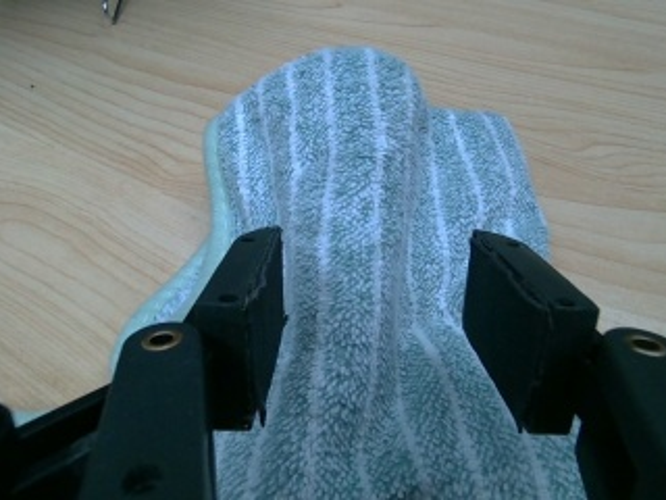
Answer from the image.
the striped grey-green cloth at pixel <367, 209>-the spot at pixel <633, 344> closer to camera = spot at pixel <633, 344>
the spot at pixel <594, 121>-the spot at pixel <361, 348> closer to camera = spot at pixel <361, 348>
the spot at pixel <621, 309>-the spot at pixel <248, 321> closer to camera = spot at pixel <248, 321>
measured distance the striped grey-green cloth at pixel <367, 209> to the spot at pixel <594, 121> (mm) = 149
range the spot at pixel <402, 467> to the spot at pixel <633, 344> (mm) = 55
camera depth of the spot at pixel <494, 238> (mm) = 95
